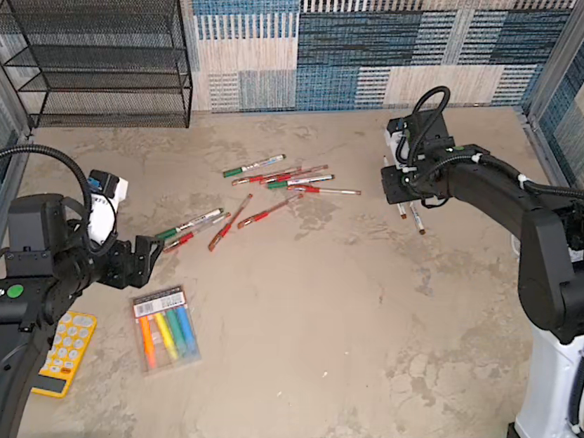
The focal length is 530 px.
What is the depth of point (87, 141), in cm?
118.6
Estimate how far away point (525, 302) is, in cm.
59.0
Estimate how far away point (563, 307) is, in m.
0.54
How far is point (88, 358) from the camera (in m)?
0.88
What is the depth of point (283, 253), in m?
1.00
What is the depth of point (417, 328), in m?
0.91
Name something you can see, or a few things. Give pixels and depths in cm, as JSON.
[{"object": "red gel pen", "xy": [283, 203], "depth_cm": 107.5}, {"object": "red gel pen", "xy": [304, 189], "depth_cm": 108.1}, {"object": "black wire mesh shelf", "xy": [89, 46], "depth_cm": 111.6}, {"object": "red gel pen", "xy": [189, 236], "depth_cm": 102.1}, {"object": "highlighter pack in clear case", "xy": [166, 330], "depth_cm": 89.5}, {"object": "yellow calculator", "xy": [71, 338], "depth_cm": 89.2}]
